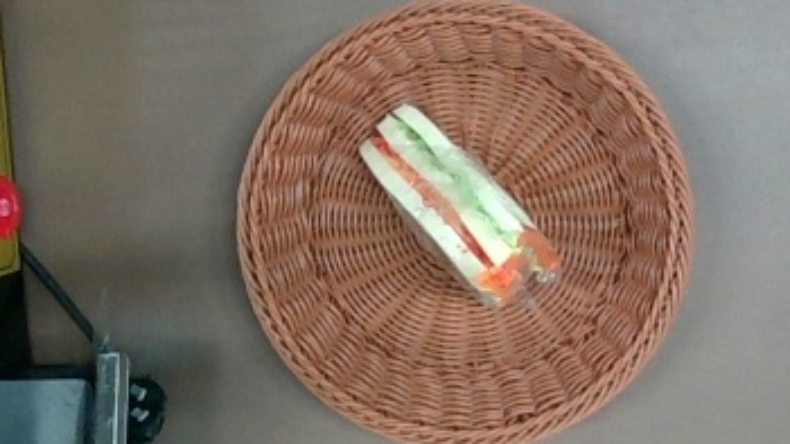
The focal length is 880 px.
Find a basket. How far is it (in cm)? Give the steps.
Position in the image: (371, 321)
Edge pixels: (238, 225), (691, 225)
Size in the image = 691 − 238 = 453 px
Real size ≈ 29.2 cm
Distance from the camera = focal length × real size ÷ size in the image = 880 × 29.2 ÷ 453 = 56.7 cm
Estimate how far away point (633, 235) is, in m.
0.592
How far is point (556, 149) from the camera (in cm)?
59.7
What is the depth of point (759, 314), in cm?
62.1
